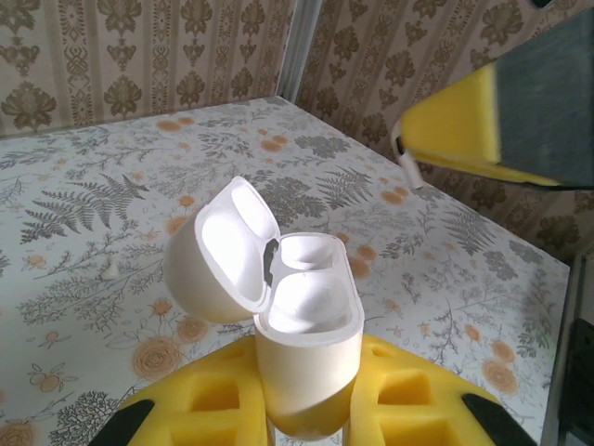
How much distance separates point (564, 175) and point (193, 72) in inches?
27.95

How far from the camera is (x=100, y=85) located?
579mm

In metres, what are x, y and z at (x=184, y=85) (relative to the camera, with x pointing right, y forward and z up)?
(-0.227, 0.706, 0.270)

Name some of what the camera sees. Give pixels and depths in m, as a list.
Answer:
- charging case (306,344): 0.060 m

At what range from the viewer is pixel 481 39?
0.642 m

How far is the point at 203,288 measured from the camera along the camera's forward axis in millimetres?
59

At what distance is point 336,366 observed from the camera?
63 mm

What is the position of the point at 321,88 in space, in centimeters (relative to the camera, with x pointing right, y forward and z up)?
(5.2, 88.5, 33.0)

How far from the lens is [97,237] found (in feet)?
1.306

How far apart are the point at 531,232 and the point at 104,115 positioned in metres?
0.817

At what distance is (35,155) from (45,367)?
0.317 m

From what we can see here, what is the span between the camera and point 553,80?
121 millimetres

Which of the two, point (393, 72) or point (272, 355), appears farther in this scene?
point (393, 72)

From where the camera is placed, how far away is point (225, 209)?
0.077m

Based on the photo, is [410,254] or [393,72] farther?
[393,72]

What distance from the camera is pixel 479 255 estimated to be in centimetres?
57.4

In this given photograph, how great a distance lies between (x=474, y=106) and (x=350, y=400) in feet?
0.356

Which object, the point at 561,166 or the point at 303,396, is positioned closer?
the point at 303,396
